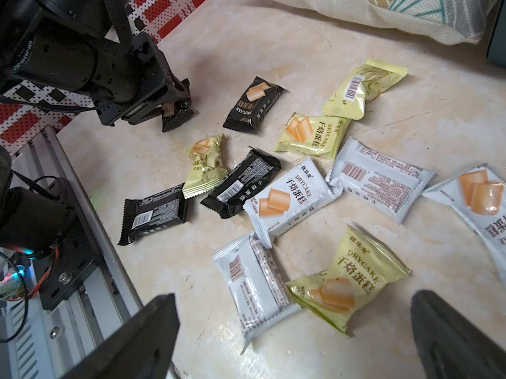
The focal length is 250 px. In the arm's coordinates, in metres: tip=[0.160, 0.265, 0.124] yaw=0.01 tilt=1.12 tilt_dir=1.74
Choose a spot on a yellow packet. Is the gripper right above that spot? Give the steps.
Yellow packet: at (345, 286)
Going straight down, the gripper lands at: (341, 340)
Error right in the image ≈ 0.010 m
Error up in the image ≈ 0.027 m
Image right, in the arm's axes = (cos(yaw), sin(yaw)) = (cos(0.01), sin(0.01)) = (1.000, 0.010)
Image up, in the arm's axes = (-sin(yaw), cos(yaw)) = (-0.010, 1.000)
Move = error right · image right + error up · image up = 0.010 · (1.000, 0.010) + 0.027 · (-0.010, 1.000) = (0.010, 0.027) m
Target = tip + move = (0.160, 0.265) + (0.010, 0.027) = (0.170, 0.292) m
Distance to move = √(0.010² + 0.027²) = 0.029 m
Lined up (within 0.02 m)? 0.029 ≥ 0.02, so no
